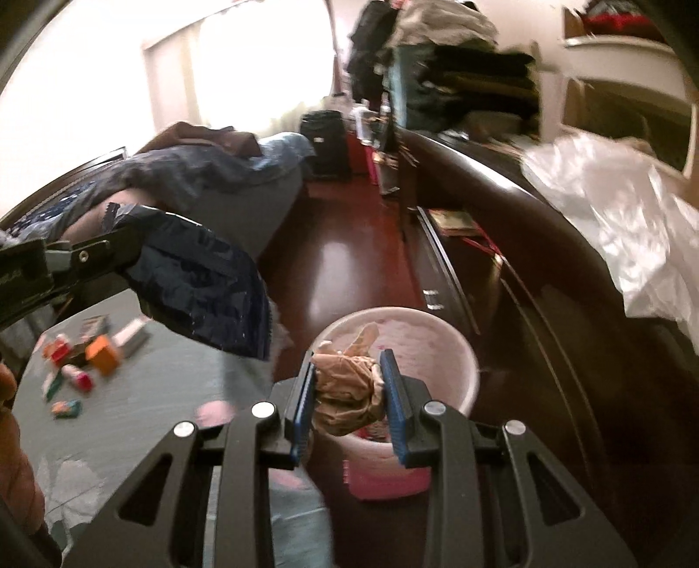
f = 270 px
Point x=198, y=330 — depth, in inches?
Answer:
~5.0 inches
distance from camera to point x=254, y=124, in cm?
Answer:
~248.5 centimetres
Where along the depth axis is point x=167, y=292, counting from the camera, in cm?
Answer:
~12.1 centimetres
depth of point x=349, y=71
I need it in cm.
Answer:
~114.6 centimetres
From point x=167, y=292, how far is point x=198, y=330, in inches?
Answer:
~1.1 inches
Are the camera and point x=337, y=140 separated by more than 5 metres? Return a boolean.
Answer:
false
